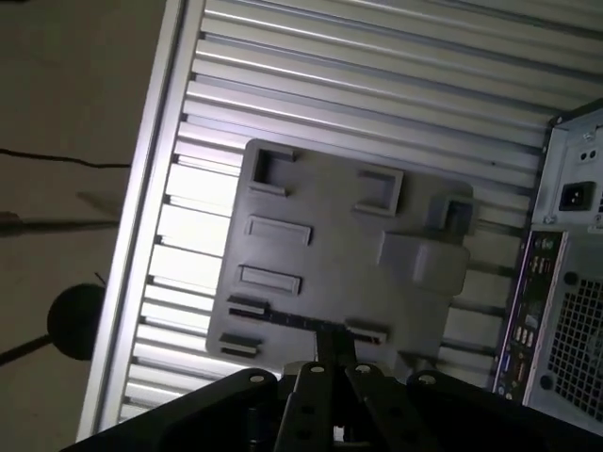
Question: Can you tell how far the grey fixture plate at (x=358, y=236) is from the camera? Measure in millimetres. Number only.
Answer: 346

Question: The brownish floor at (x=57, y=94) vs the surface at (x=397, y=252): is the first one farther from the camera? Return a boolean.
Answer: True

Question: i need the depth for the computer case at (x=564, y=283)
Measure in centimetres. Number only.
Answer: 28.6

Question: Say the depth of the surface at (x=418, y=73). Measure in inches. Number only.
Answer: 13.8

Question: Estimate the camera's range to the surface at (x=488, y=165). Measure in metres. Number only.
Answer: 0.352

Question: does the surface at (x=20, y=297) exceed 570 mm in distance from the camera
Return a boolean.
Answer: True

